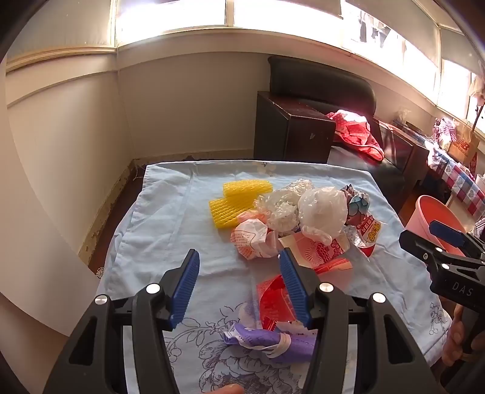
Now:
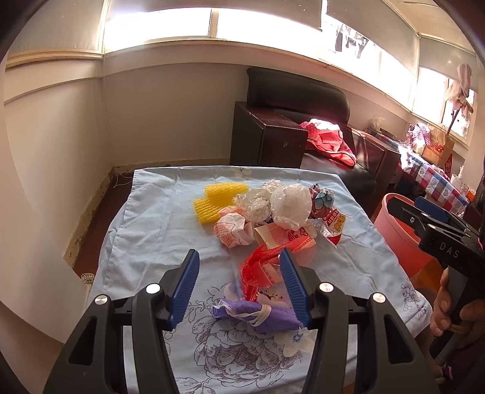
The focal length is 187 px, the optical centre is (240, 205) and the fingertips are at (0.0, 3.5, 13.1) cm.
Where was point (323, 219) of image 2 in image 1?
[357, 227]
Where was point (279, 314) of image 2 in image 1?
[299, 347]
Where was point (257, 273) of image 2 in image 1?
[278, 302]
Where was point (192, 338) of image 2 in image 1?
[199, 364]
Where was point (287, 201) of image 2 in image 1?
[319, 209]
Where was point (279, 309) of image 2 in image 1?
[300, 341]
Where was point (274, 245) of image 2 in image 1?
[300, 260]
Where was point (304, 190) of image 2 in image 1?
[339, 195]
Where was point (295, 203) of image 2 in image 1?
[328, 212]
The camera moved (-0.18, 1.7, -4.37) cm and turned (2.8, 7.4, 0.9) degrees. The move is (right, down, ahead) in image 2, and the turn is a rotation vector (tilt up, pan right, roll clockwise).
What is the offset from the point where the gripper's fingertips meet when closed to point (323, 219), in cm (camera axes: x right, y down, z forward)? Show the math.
In image 1: (357, 227)
Lens distortion: too large to triangulate
Estimated depth ≈ 28.4 cm
Right of the camera ≈ 13.5 cm
Down from the camera ≈ 2.2 cm
Offset = (right, down, depth) − fingertips = (13.5, 2.2, 28.4) − (0.0, 3.5, 13.1) = (13.5, -1.3, 15.3) cm
Would closing now pinch that exact spot? no
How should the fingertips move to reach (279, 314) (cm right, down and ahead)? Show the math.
In image 1: (299, 347)
Lens distortion: too large to triangulate
Estimated depth ≈ 16.4 cm
Right of the camera ≈ 3.9 cm
Down from the camera ≈ 11.0 cm
Offset = (right, down, depth) − fingertips = (3.9, 11.0, 16.4) − (0.0, 3.5, 13.1) = (3.9, 7.5, 3.3) cm
Would closing now pinch that exact spot? no
